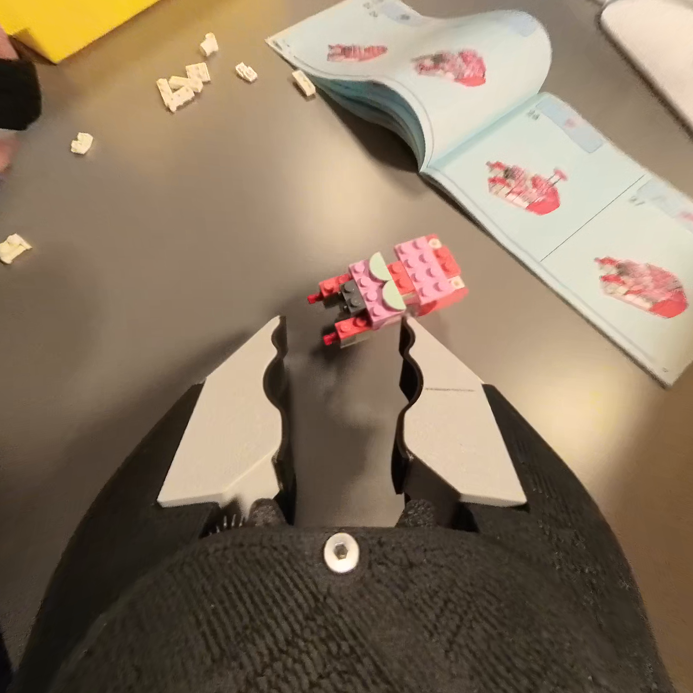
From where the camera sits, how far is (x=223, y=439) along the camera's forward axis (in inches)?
2.94

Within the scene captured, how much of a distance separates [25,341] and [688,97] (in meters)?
0.487

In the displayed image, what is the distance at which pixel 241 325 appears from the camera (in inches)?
6.83

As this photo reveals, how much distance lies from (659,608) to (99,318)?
12.43 inches

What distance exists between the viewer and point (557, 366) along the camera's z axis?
16.8 centimetres

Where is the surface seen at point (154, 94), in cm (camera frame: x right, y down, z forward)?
(-15.0, -19.9, 23.2)

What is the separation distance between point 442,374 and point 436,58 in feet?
0.733

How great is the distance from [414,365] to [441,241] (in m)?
0.125

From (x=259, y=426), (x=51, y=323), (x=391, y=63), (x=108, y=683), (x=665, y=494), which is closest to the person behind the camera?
(x=108, y=683)

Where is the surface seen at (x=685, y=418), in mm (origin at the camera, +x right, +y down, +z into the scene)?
(180, 38, 159)

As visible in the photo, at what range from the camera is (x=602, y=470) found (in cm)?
15.1

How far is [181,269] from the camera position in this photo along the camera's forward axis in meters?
0.185

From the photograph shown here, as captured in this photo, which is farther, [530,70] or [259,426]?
[530,70]

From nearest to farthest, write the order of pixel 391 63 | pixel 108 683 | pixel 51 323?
pixel 108 683 < pixel 51 323 < pixel 391 63

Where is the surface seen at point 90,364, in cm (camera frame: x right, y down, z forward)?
(-14.2, 1.0, 16.5)

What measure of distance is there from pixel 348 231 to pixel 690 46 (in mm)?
338

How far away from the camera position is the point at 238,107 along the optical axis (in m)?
0.228

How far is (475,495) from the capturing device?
2.47 inches

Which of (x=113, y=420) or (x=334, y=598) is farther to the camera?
(x=113, y=420)

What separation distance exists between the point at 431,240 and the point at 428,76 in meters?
0.124

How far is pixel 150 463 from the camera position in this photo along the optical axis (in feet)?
0.227

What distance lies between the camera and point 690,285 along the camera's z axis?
18.3cm

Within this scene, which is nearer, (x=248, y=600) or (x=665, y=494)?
(x=248, y=600)
